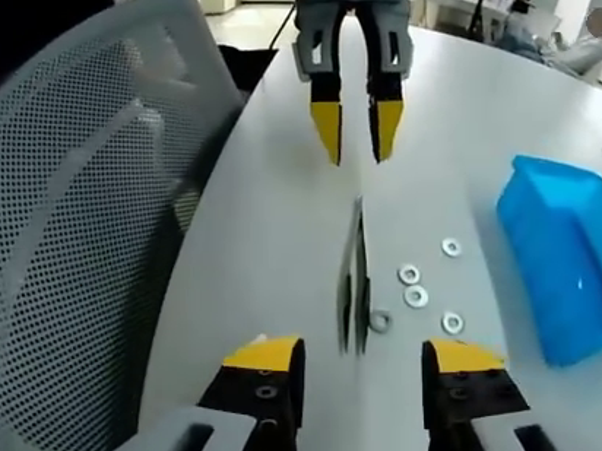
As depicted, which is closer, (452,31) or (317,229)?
(317,229)

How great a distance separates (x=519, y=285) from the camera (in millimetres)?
182

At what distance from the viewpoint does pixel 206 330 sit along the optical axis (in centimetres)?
17.0

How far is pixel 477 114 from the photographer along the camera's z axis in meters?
0.34

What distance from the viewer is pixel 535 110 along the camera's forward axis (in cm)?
37.4

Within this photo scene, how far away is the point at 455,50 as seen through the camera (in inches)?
20.94

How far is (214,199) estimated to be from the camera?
0.775 ft

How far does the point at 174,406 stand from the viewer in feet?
0.46

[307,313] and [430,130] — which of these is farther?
[430,130]

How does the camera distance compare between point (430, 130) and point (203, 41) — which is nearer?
point (203, 41)

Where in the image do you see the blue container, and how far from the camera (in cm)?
(580, 256), 19.1 cm

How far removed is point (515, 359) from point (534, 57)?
2.28 m

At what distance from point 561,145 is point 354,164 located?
1.065 feet

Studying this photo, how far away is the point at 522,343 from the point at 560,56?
7.338 feet

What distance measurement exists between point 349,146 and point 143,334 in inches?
9.34

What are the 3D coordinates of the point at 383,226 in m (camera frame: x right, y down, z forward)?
(0.060, 0.001, 0.220)

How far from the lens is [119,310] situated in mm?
177

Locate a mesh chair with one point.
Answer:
[27,267]

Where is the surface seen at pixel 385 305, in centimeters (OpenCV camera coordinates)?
(5.0, 5.0, 18.0)
